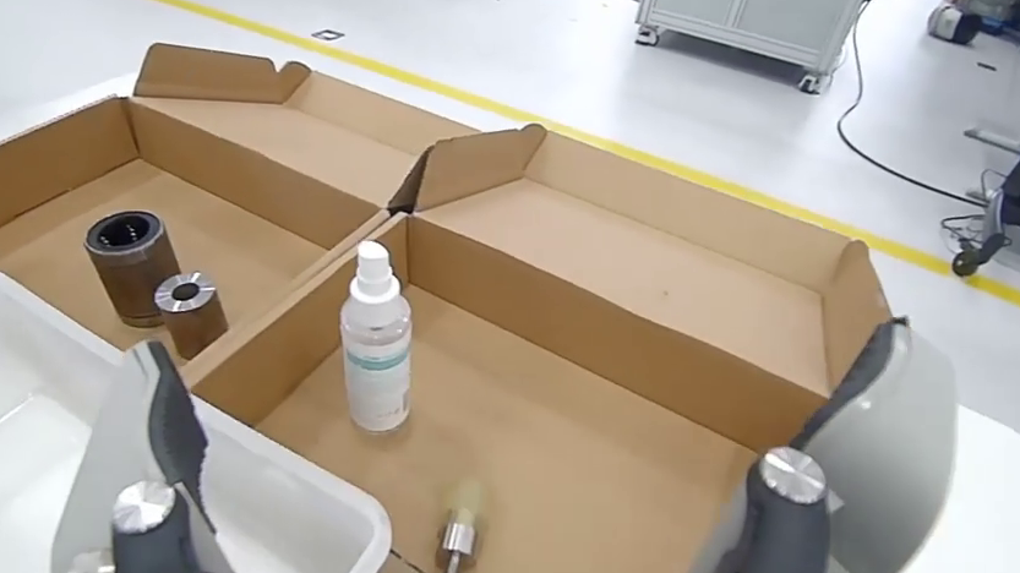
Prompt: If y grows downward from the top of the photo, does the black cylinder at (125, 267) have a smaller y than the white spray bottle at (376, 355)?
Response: yes

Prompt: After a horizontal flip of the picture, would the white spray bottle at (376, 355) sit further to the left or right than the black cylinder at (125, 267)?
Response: left

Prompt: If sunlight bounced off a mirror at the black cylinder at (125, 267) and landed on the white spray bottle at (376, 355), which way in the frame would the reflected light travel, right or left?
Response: right

